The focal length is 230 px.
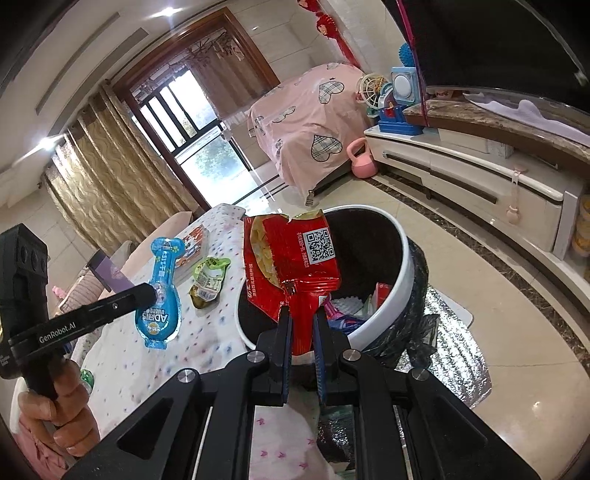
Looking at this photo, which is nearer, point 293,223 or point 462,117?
point 293,223

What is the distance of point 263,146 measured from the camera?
6.120 ft

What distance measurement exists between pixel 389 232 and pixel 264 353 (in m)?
0.192

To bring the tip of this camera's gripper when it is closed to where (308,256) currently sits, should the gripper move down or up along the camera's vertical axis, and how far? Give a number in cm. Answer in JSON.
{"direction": "up", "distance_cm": 3.5}

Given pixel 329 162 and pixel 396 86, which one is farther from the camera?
pixel 329 162

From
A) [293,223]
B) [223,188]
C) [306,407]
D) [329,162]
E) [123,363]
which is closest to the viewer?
[293,223]

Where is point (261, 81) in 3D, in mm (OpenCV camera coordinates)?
(-577, -2621, 2693)

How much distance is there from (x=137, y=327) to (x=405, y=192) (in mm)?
1233

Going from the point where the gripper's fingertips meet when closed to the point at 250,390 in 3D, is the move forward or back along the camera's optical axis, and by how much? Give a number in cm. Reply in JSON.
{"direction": "back", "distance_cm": 6.5}

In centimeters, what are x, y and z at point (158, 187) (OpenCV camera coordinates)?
(-145.3, -67.9, 194.1)

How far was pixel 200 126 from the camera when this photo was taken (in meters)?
3.014

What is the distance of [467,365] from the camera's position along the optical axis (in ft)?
0.957

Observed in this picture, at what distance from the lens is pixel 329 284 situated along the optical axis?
116mm

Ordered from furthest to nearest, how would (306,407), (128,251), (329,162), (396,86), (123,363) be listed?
(128,251) → (329,162) → (396,86) → (123,363) → (306,407)

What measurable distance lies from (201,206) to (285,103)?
1390mm

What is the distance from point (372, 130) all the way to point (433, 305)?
109.3 centimetres

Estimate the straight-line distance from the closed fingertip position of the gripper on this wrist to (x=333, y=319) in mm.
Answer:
95

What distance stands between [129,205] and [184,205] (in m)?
0.694

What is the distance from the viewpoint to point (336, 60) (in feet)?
4.037

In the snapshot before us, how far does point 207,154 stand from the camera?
325.1 cm

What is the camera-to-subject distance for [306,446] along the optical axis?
0.452 feet

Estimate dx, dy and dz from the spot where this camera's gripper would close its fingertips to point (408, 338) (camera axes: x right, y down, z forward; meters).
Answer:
(0.089, 0.034, 0.035)

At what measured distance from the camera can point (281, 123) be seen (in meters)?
1.446

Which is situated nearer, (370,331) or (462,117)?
(370,331)

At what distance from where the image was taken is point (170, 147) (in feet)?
9.951

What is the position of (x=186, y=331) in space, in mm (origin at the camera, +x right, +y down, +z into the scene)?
(-181, 124, 314)

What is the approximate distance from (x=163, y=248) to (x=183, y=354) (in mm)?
181
